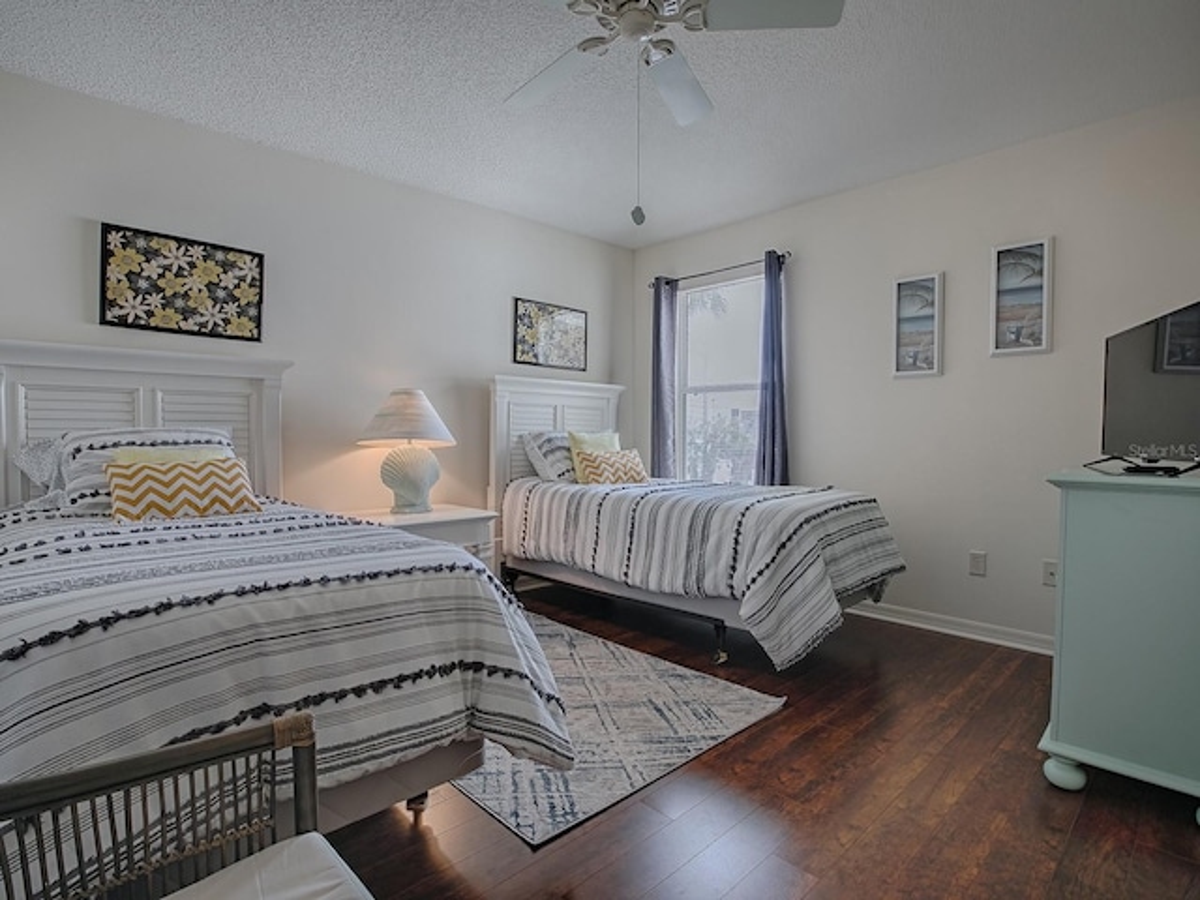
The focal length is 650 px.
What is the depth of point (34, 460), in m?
2.482
